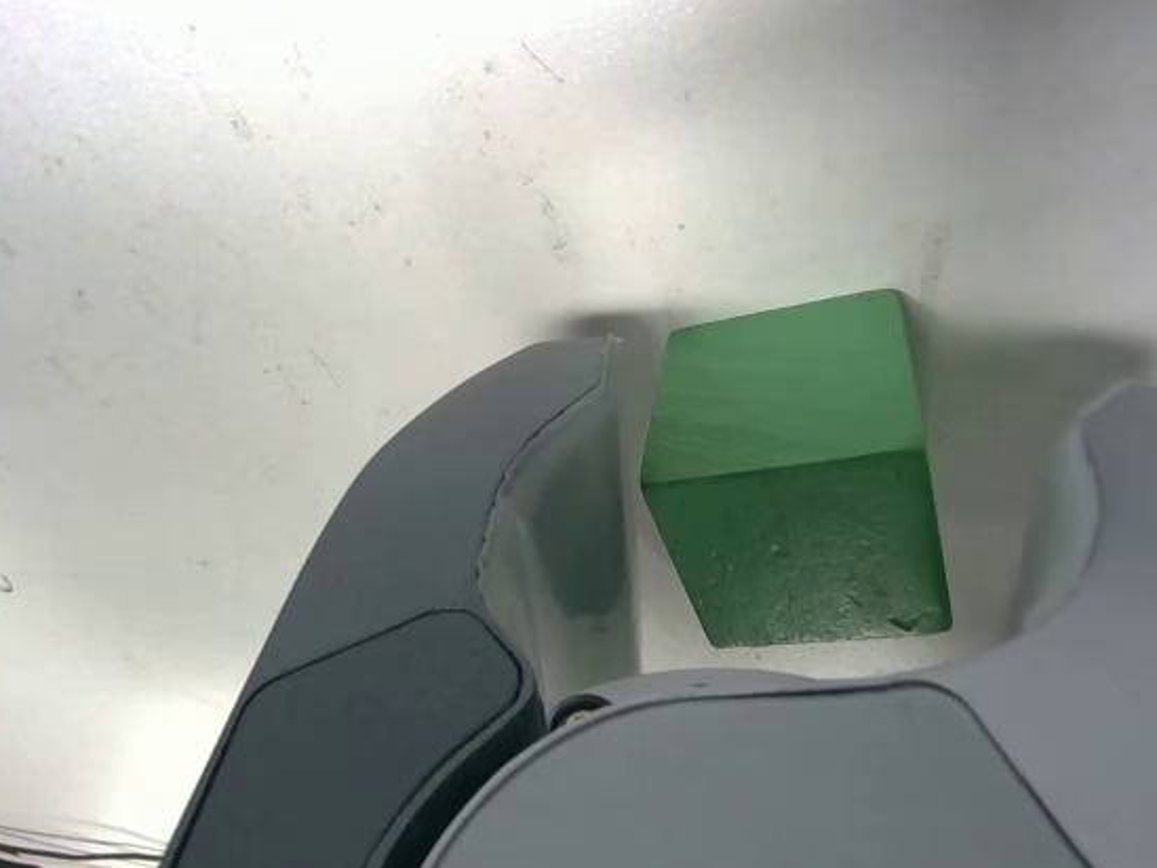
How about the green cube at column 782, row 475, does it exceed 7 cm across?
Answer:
no
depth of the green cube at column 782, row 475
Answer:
4.2 in
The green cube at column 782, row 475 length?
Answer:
2.1 in
